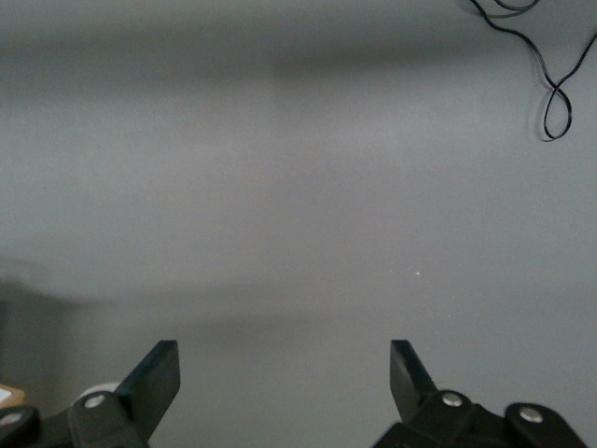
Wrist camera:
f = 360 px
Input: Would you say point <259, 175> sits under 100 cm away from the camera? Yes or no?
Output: yes
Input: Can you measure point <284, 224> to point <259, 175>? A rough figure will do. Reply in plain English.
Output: As the crow flies, point <284, 224> to point <259, 175> is 8 cm.
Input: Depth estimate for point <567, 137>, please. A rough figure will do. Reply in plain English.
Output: The camera sees point <567, 137> at a depth of 52 cm.
